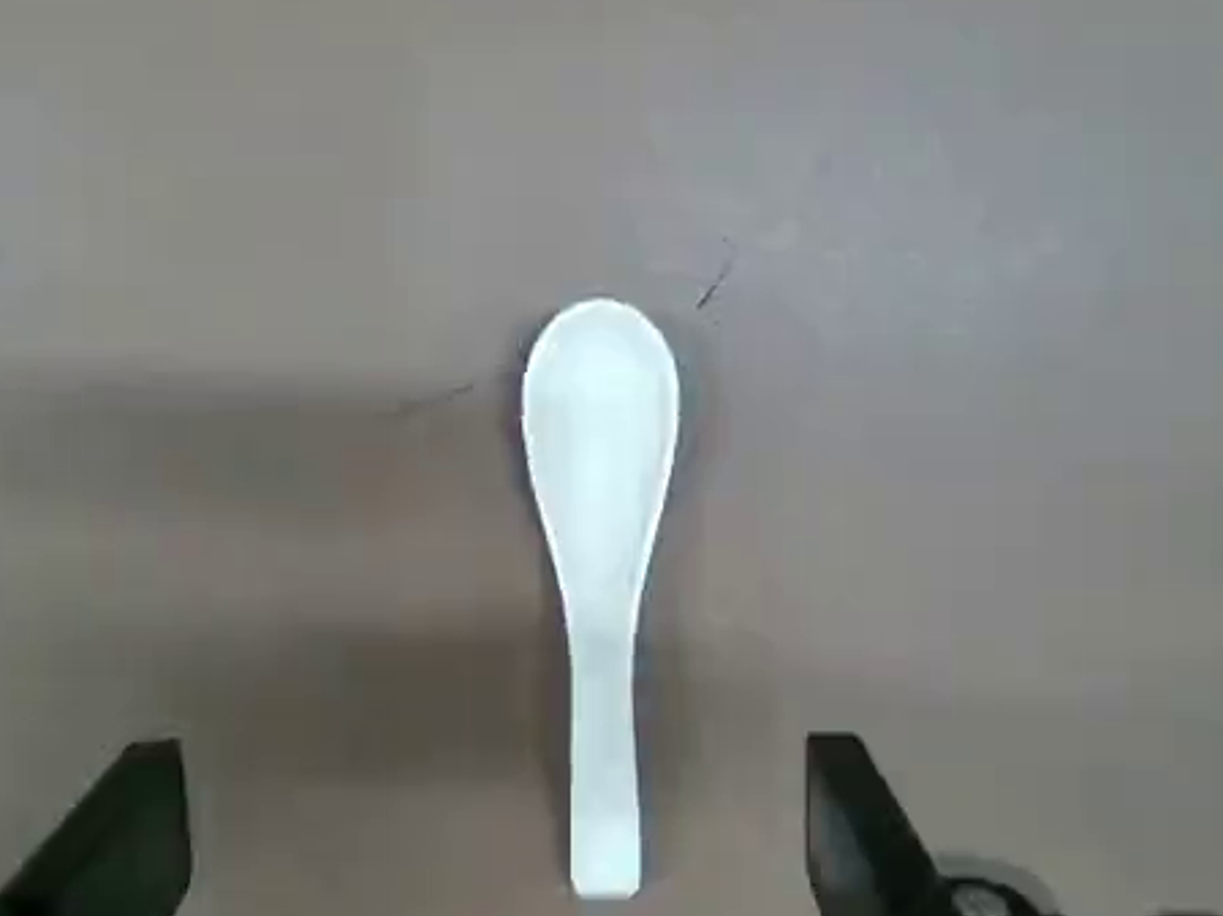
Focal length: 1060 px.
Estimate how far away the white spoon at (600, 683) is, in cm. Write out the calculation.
True span ≈ 14.0 cm
Edges: (600, 300), (600, 895)
Span in the image = 895 - 300 = 595 px
Depth = focal length * true span / span in the image = 1060 * 14.0 / 595 = 24.9 cm
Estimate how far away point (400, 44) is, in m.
0.250
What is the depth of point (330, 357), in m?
0.254
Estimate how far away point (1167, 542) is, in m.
0.253
